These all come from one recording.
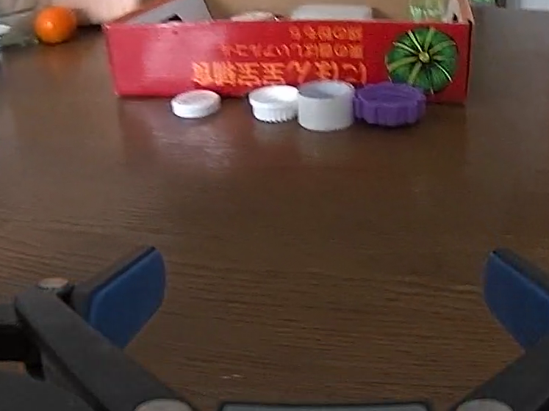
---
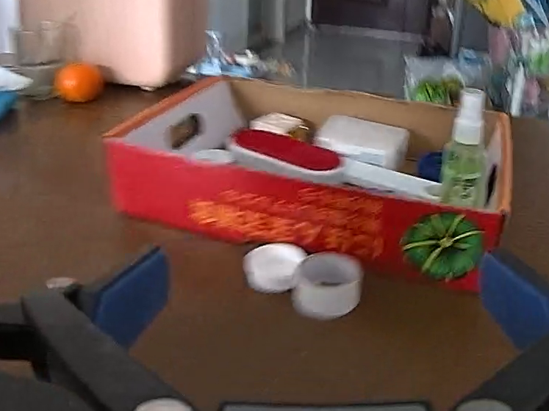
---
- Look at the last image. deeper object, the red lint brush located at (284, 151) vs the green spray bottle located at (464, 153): The red lint brush.
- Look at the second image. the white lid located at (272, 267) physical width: 4.0cm.
